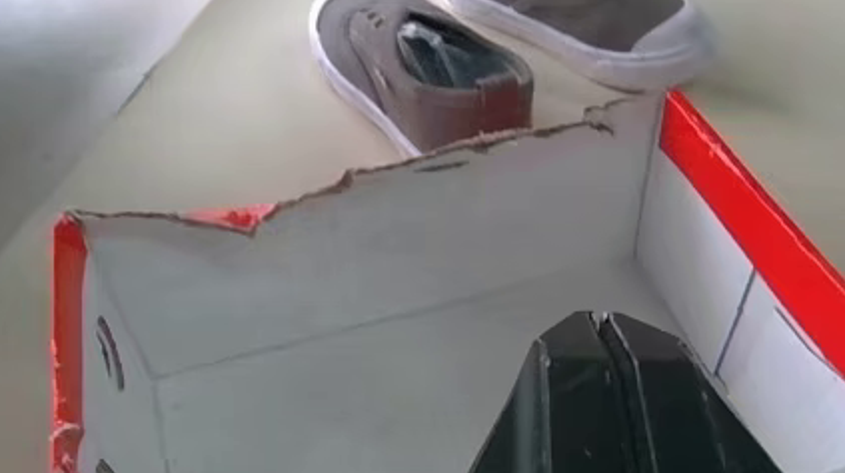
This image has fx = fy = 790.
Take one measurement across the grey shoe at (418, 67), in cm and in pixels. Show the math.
True span ≈ 5.7 cm
Edge pixels: (380, 129), (450, 17)
Span in pixels = √((450 - 380)² + (129 - 17)²) = 132 px
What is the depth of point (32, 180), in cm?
32.2
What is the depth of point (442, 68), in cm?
30.8
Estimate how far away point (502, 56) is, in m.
0.314
